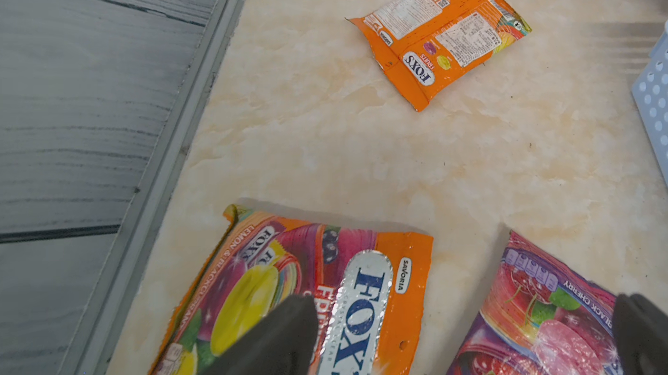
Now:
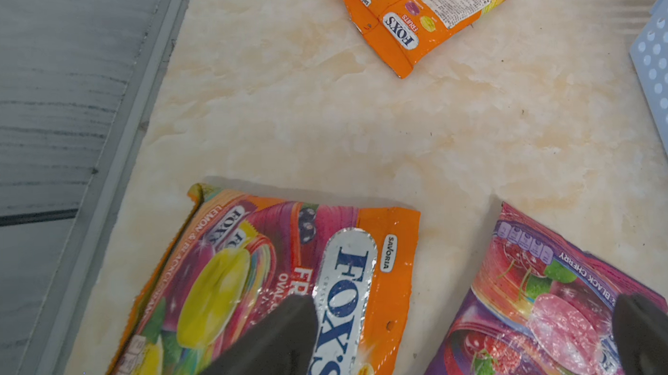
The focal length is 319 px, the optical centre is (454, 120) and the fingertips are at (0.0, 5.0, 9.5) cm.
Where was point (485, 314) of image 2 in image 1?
[492, 337]
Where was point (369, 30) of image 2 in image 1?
[390, 67]
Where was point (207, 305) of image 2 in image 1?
[238, 318]
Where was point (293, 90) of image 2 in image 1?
[319, 120]
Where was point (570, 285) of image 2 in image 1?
[574, 313]
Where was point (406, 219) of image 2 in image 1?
[420, 243]
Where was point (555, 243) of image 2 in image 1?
[559, 271]
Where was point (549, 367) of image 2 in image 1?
out of view
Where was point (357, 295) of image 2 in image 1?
[373, 315]
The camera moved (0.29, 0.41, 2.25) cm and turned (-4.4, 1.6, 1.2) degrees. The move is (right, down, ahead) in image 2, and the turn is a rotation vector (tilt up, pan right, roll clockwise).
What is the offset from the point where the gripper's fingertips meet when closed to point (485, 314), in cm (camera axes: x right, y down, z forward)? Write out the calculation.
In image 1: (492, 337)
Lens distortion: small, but non-square pixels can throw off triangulation
Estimated depth ≈ 20.6 cm
Right of the camera ≈ 2.0 cm
Down from the camera ≈ 11.7 cm
Offset = (right, down, depth) − fingertips = (2.0, 11.7, 20.6) − (0.0, 5.0, 9.5) = (2.0, 6.7, 11.1) cm
Between the fingers? no
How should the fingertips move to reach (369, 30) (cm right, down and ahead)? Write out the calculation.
In image 1: (390, 67)
Lens distortion: small, but non-square pixels can throw off triangulation
Estimated depth ≈ 29.4 cm
Right of the camera ≈ -7.9 cm
Down from the camera ≈ -7.8 cm
Offset = (right, down, depth) − fingertips = (-7.9, -7.8, 29.4) − (0.0, 5.0, 9.5) = (-7.9, -12.8, 19.9) cm
Between the fingers? no
